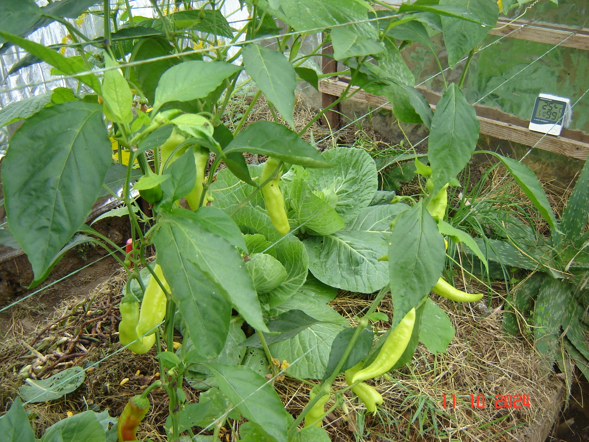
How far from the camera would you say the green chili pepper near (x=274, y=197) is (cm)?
About 83.6 cm.
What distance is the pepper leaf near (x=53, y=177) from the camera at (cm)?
About 61.6 cm.
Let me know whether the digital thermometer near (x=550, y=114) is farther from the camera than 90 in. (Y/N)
N.
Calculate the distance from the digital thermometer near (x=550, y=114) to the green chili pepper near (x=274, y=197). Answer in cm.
About 126.3 cm.
